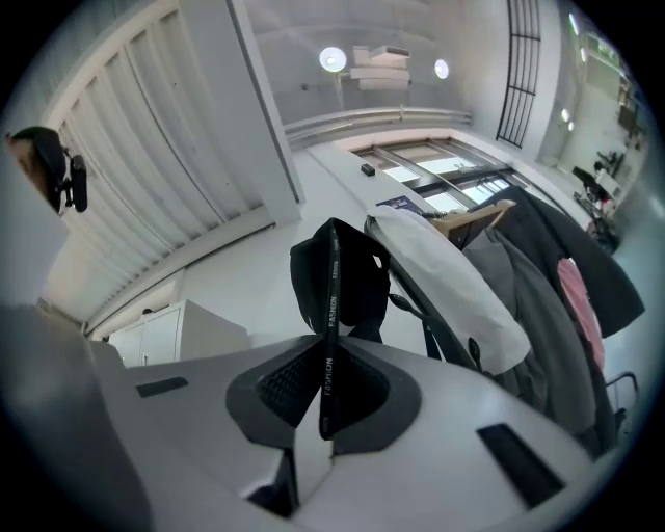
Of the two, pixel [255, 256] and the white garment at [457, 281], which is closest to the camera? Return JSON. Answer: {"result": "white garment at [457, 281]"}
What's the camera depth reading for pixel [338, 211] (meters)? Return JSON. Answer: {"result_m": 1.29}
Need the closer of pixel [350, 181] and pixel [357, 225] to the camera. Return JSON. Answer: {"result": "pixel [357, 225]"}
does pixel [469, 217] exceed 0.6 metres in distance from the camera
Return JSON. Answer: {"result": false}
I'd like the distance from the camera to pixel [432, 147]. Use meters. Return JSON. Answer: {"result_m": 2.99}
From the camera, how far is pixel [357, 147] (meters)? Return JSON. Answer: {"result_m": 2.88}
